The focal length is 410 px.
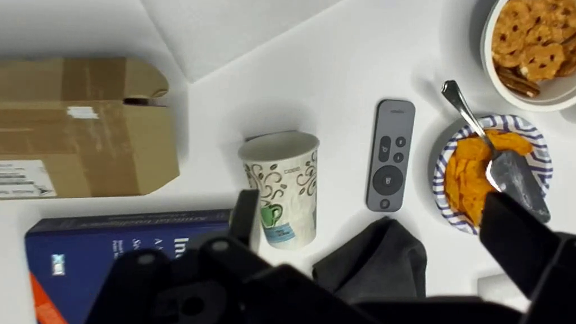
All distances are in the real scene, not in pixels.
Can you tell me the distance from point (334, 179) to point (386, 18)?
0.197 meters

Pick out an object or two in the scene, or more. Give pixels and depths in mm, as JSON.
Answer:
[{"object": "paper cup", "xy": [285, 196], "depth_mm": 428}, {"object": "dark cloth", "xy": [378, 263], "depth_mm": 496}, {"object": "chip bowl", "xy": [436, 178], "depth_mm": 489}, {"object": "black remote control", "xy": [391, 155], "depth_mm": 504}]

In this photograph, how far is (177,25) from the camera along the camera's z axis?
442 mm

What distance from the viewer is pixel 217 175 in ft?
1.613

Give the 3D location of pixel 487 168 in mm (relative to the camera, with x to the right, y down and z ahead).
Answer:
(239, 7, 496)

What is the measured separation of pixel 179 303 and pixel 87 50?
0.409m

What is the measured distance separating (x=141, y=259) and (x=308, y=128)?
39.5 centimetres

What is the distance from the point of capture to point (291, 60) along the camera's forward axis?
0.468 metres

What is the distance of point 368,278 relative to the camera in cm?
49.6

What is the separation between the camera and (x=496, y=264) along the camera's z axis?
1.870 feet

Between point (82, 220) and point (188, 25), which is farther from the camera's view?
point (82, 220)

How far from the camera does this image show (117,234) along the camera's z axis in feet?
1.488

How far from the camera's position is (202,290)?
112 millimetres

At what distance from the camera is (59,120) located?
1.213 ft

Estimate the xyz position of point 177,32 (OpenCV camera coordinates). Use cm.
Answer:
(-11.9, -13.9, 44.4)

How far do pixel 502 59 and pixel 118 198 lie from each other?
468 millimetres

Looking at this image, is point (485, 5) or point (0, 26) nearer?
point (0, 26)
